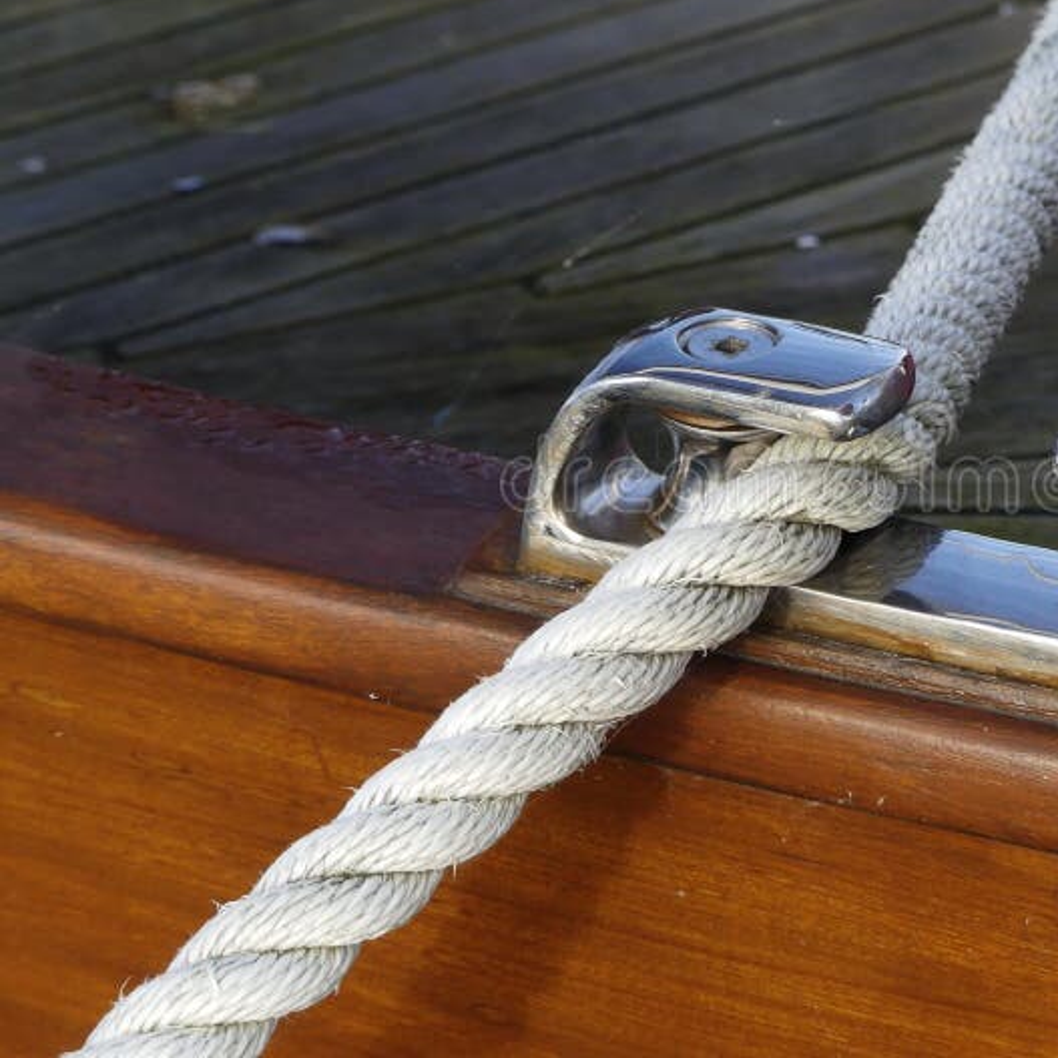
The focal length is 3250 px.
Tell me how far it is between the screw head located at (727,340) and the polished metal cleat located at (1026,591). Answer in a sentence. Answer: That's roughly 0.071 m.
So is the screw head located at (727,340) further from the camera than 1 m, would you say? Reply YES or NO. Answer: NO.
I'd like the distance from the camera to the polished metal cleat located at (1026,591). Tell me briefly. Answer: About 0.587 m.
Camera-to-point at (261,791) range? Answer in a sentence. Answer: Its depth is about 0.641 m.
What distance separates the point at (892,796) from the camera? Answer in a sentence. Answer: I'd estimate 0.579 m.
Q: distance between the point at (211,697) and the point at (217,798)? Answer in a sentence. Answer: It comes to 0.025 m.
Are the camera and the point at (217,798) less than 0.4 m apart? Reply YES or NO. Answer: NO.
